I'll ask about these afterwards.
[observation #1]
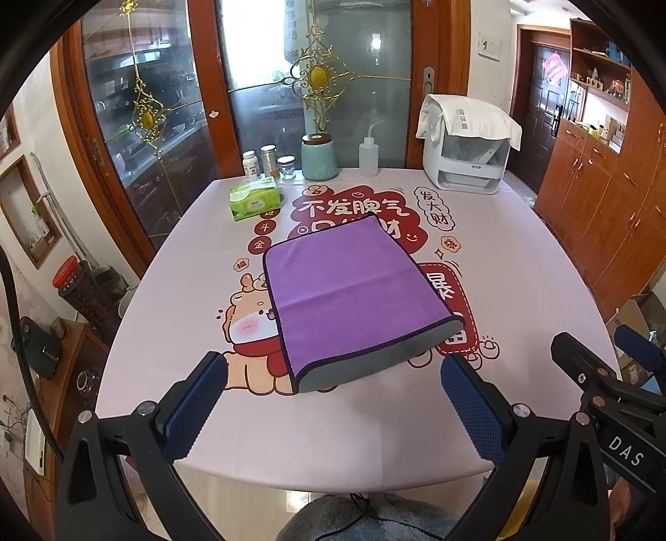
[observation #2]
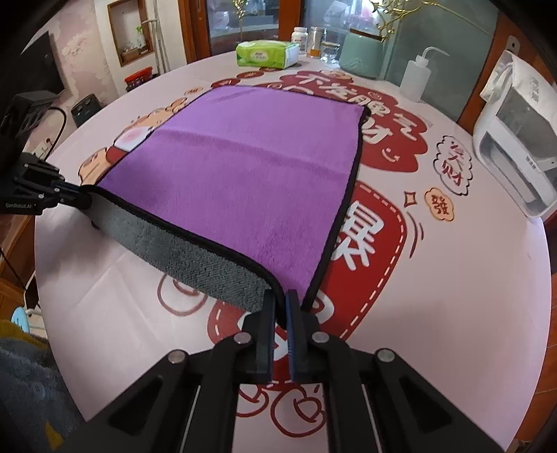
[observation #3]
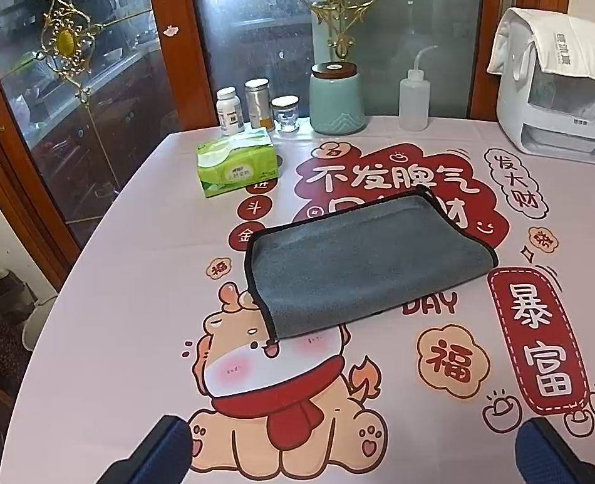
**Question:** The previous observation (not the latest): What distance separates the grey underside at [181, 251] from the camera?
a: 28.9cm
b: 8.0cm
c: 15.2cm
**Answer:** c: 15.2cm

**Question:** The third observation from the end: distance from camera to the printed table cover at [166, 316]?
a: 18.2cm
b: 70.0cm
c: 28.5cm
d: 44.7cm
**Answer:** d: 44.7cm

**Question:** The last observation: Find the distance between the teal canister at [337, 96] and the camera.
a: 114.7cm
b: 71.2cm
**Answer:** b: 71.2cm

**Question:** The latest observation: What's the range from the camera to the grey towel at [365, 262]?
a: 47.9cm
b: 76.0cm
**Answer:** a: 47.9cm

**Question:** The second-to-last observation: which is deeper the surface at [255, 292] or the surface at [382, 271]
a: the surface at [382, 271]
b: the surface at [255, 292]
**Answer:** a: the surface at [382, 271]

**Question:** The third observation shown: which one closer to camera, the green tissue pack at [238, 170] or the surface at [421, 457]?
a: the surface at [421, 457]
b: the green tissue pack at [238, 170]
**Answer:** a: the surface at [421, 457]

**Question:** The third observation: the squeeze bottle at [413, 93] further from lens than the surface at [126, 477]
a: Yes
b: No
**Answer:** a: Yes

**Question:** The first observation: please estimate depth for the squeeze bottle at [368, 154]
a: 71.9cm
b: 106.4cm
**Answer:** a: 71.9cm

